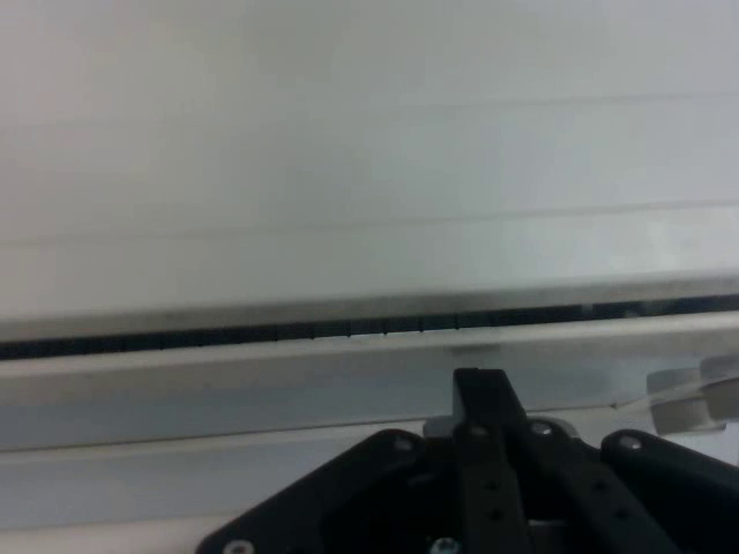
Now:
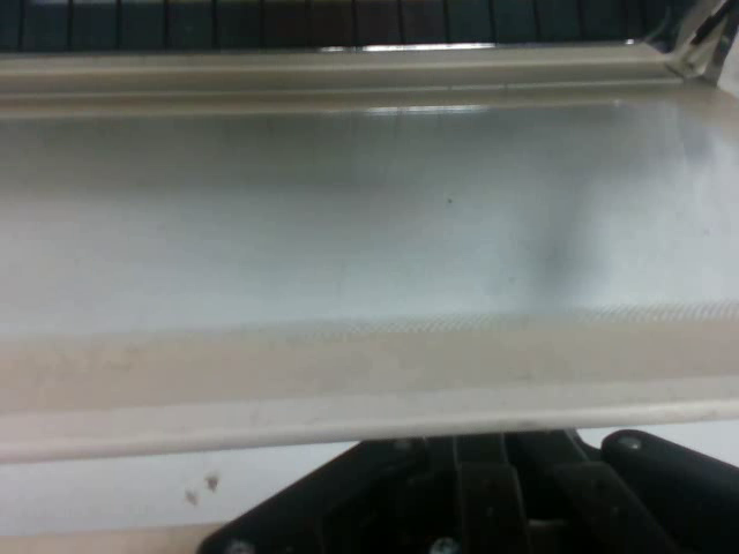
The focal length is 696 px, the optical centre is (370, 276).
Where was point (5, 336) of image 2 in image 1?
out of view
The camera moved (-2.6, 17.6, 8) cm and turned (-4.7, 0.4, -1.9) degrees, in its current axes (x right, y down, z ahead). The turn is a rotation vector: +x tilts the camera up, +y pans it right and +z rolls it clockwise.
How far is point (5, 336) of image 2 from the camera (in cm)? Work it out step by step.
In image 1: out of view, so can't triangulate
Depth ≈ 36.0 cm
